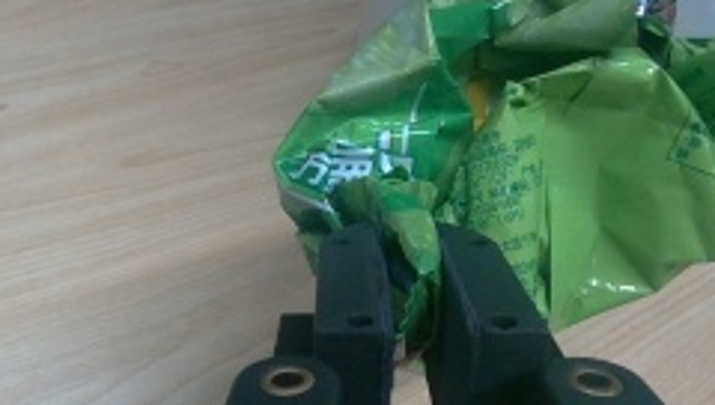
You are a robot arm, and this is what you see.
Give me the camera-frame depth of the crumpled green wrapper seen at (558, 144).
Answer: 4.9 inches
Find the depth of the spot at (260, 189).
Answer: 11.1 inches
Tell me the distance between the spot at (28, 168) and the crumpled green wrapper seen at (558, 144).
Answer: 8.8 inches
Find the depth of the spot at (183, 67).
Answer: 12.9 inches
